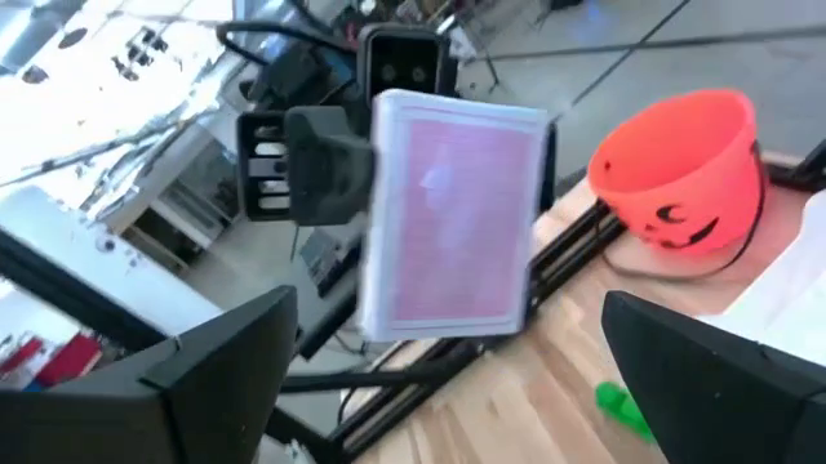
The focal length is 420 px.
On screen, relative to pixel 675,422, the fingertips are higher.
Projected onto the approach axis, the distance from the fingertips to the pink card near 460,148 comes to 0.053 m.
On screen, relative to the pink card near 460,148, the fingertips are lower.
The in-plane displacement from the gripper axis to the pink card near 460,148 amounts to 0.006 m to the right and 0.032 m up.
